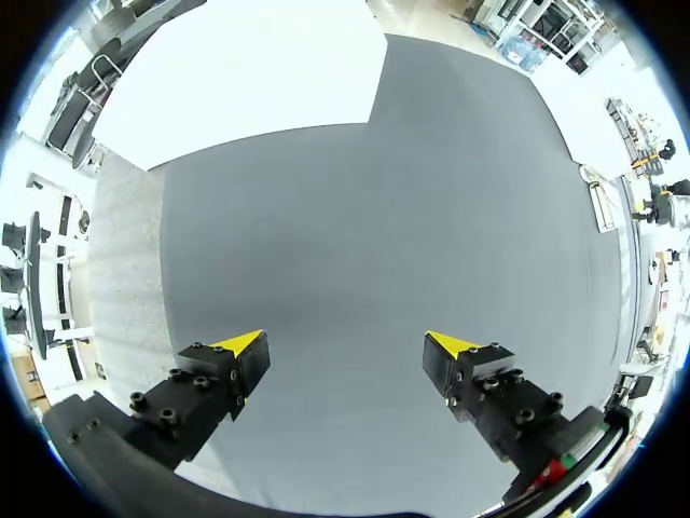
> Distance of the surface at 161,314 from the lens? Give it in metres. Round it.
Maybe 0.25 metres.
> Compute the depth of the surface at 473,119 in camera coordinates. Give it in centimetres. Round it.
31 centimetres from the camera.
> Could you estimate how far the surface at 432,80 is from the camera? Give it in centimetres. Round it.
Its depth is about 31 centimetres.
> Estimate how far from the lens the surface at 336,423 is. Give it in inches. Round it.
The depth is 10 inches.
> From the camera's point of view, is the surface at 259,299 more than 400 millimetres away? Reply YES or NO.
NO
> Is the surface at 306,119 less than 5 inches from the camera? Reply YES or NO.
NO
